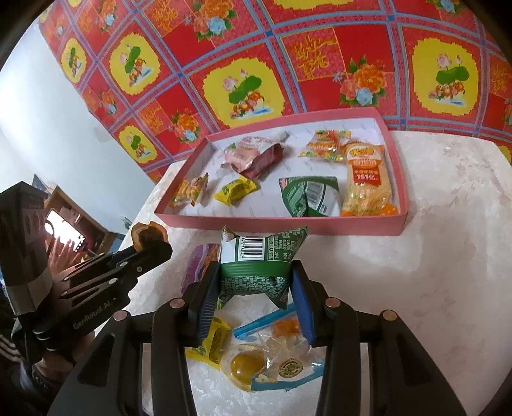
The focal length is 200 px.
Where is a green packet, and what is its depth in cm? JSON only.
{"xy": [306, 195], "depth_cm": 15.5}
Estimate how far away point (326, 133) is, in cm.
20.9
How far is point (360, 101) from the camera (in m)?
0.199
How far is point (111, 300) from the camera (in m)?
0.088
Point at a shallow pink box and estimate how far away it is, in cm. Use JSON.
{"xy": [367, 126], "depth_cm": 21.6}
